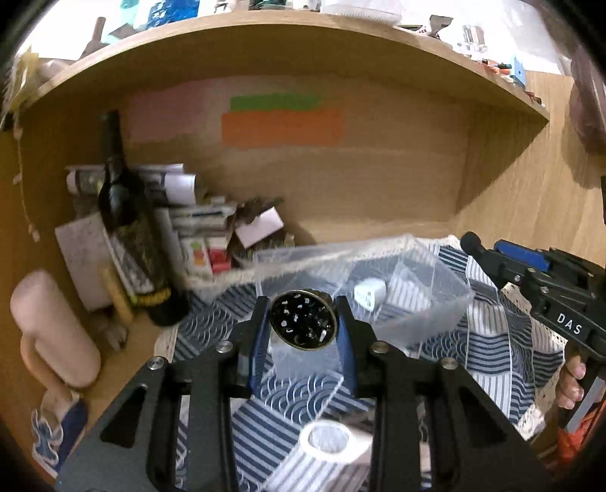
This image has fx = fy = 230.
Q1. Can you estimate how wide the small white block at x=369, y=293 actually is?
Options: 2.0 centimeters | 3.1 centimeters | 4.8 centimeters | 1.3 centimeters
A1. 4.8 centimeters

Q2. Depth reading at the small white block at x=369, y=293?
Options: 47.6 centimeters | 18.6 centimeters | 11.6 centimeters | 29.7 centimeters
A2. 29.7 centimeters

